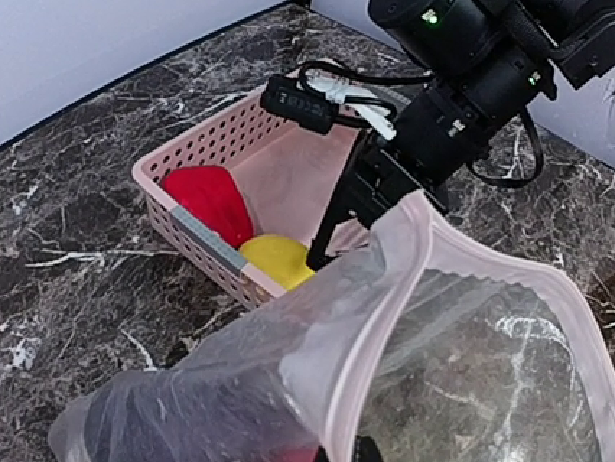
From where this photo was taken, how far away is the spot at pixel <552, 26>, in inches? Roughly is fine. 10 in
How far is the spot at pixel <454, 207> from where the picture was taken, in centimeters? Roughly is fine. 56 cm
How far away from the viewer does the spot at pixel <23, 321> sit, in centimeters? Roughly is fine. 39 cm
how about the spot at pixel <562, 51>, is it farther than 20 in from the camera no
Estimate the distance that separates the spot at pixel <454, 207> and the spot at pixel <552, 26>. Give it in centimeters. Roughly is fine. 32 cm
